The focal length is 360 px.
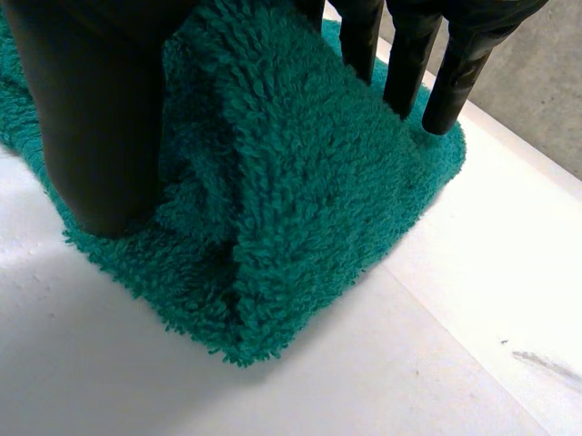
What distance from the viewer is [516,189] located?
0.314 metres

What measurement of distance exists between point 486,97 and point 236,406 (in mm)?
642

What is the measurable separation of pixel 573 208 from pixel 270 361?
0.393 meters

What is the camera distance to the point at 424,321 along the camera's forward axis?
136mm

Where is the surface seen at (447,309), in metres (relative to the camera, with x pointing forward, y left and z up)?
(0.147, -0.066, -0.039)

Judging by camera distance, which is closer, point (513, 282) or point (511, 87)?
point (513, 282)

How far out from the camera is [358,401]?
0.104 metres

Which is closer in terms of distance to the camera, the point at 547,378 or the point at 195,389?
the point at 195,389

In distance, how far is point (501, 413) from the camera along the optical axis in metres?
0.120

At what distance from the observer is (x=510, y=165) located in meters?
0.368

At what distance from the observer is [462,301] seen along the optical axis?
15.6 centimetres

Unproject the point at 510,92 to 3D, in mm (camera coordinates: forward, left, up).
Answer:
(557, -350, 193)

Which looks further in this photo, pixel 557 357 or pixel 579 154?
pixel 579 154

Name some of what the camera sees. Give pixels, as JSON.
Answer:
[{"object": "towel", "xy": [300, 182]}]

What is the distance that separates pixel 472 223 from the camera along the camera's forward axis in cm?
21.6

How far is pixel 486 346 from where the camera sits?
0.461 ft

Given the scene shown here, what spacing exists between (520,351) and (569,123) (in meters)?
0.524

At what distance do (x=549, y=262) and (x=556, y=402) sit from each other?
0.123m
